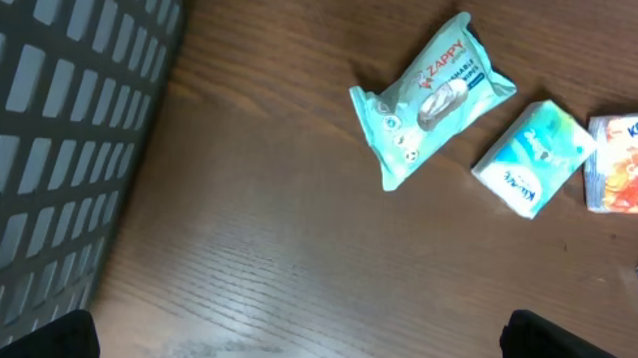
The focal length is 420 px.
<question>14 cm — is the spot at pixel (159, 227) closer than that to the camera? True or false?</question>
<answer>false</answer>
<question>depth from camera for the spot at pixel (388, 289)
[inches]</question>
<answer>approximately 13.6 in</answer>
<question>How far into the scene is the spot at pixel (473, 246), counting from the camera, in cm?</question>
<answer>approximately 34.5 cm</answer>
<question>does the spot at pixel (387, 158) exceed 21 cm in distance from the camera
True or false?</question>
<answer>true</answer>
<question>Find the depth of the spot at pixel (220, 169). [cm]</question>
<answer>approximately 34.5 cm</answer>
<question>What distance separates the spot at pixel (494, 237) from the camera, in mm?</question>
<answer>approximately 344 mm</answer>
